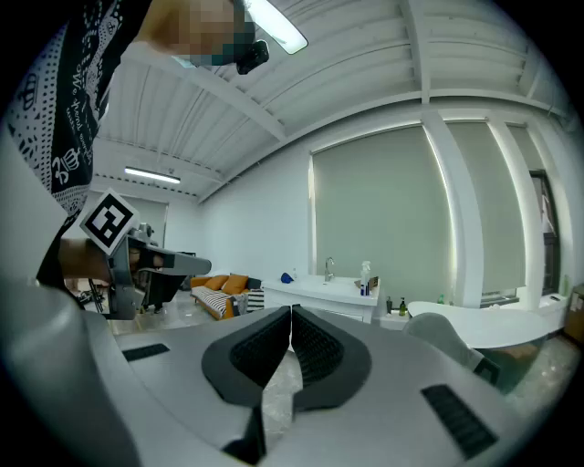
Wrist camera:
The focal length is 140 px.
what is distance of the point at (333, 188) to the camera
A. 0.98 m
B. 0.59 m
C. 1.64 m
C

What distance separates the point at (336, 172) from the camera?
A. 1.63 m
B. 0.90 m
A

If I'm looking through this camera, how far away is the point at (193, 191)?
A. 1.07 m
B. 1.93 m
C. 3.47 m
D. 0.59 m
C

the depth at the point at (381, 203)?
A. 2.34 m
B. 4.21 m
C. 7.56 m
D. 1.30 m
D

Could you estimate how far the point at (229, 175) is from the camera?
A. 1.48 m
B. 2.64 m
B

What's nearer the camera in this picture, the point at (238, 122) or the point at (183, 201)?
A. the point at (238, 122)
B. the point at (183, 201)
A

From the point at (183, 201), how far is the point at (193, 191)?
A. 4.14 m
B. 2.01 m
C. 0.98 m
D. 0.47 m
D

